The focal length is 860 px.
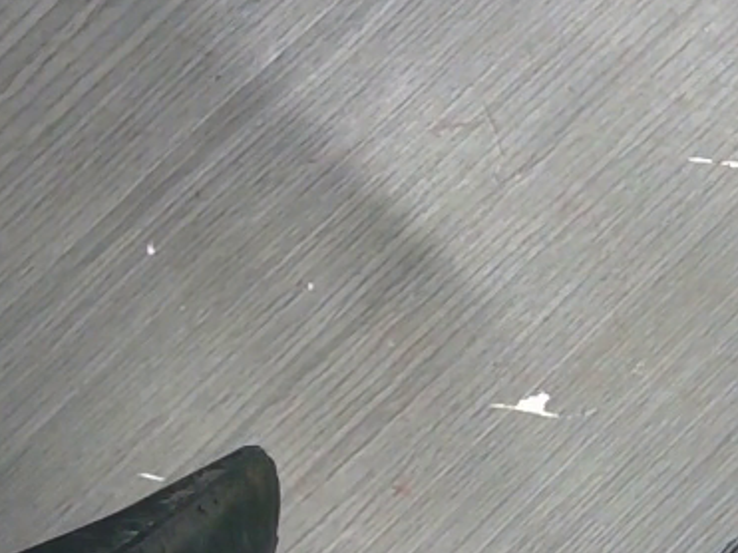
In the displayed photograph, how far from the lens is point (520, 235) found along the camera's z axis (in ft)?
0.898

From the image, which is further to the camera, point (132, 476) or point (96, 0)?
point (132, 476)

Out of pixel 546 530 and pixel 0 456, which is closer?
pixel 0 456

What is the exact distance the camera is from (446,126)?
26.6 centimetres

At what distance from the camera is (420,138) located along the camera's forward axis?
0.266 metres

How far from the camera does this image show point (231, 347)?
0.889 feet

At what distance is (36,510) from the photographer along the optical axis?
273mm

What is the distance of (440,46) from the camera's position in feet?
0.859

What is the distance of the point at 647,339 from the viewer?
0.932ft

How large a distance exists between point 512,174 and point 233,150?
83 millimetres

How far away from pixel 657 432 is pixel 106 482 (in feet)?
0.592

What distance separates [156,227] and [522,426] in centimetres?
12.9

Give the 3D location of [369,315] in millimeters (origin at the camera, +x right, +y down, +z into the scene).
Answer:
(1, 12, 273)

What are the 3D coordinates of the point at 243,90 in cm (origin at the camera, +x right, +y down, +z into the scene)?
(-3.3, -5.2, 25.9)

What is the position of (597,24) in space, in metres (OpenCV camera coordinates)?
(0.071, -0.078, 0.265)

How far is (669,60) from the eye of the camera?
0.882ft

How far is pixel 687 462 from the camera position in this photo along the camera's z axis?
29.4cm

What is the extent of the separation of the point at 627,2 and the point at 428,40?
0.209ft

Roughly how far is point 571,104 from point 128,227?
0.446 feet

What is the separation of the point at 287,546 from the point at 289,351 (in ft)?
0.215

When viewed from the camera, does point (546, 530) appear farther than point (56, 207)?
Yes
